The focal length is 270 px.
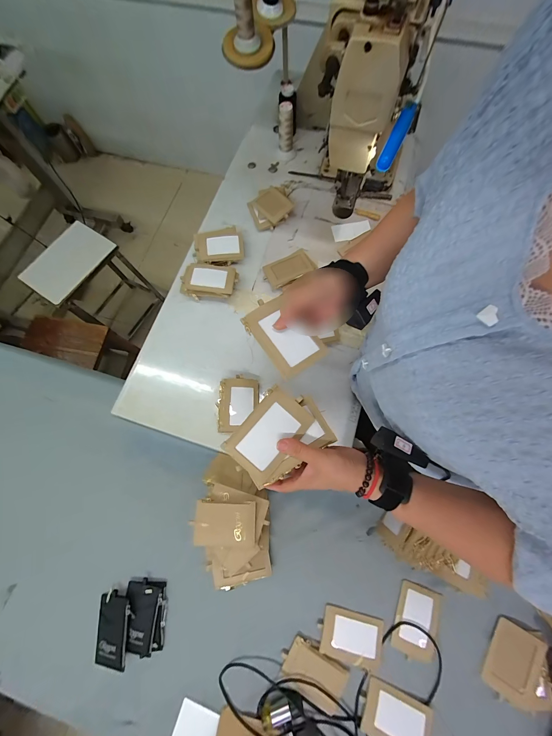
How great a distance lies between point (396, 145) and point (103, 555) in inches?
35.45

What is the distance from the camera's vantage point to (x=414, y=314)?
0.265m

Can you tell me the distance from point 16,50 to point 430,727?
1898 mm

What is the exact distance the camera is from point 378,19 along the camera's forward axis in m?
0.308

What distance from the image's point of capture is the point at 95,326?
1.003 metres

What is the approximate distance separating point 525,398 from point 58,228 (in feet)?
6.666

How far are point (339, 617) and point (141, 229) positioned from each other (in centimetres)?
185.7

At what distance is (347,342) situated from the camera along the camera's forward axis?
0.609 metres

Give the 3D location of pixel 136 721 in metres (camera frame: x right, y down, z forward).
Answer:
(-0.246, 0.624, 0.470)

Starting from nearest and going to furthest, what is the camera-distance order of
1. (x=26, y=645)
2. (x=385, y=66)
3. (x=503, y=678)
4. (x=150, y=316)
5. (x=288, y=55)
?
(x=385, y=66) → (x=503, y=678) → (x=26, y=645) → (x=288, y=55) → (x=150, y=316)

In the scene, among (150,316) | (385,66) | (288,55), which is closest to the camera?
(385,66)

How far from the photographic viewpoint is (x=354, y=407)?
22.83 inches

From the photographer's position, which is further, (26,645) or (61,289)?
(61,289)

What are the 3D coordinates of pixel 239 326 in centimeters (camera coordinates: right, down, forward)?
(-8.7, -10.0, 64.4)

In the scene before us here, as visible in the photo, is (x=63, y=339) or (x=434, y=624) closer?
(x=434, y=624)

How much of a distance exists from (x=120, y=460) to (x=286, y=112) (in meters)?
0.955

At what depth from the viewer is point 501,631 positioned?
48.1 cm

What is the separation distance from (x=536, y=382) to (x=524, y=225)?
114 mm

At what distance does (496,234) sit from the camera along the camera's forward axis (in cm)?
20.7

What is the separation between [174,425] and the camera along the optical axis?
563mm

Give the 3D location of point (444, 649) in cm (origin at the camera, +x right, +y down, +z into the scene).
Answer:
(30.4, 50.8, 48.0)

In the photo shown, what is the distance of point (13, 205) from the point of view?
3.753ft

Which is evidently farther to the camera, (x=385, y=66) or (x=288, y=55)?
(x=288, y=55)
